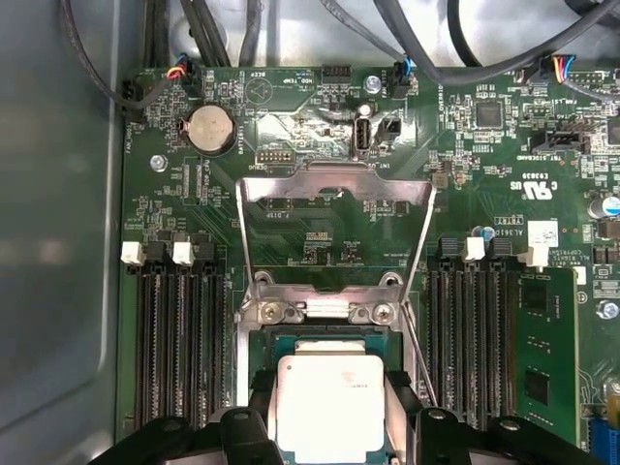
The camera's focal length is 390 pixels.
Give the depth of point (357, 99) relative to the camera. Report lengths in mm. 171 mm.
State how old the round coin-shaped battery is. Can't tell from the photo
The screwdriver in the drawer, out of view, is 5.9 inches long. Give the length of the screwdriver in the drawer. 5.9 inches
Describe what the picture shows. A black gripper holds a square, silver-topped processor over an open socket on a green computer motherboard with memory slots on both sides.
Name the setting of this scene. Inside an open metal computer case
